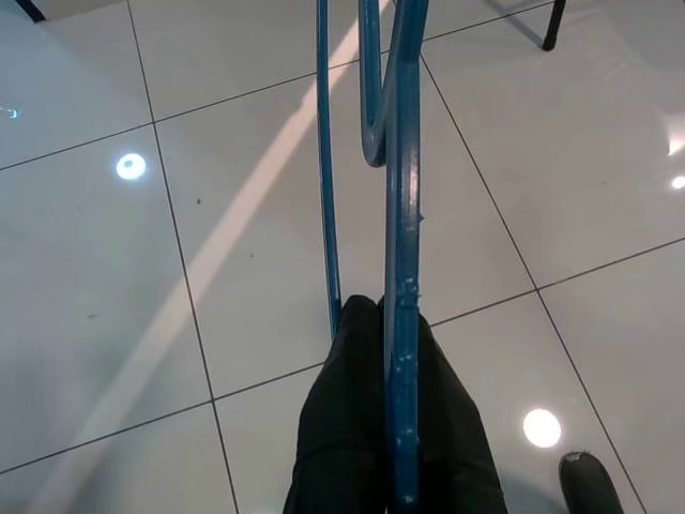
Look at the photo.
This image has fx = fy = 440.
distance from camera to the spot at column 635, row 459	59.5 cm
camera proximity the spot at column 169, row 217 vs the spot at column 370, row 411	the spot at column 370, row 411
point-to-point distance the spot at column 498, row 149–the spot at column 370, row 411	78.3 cm
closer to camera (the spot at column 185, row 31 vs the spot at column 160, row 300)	the spot at column 160, row 300
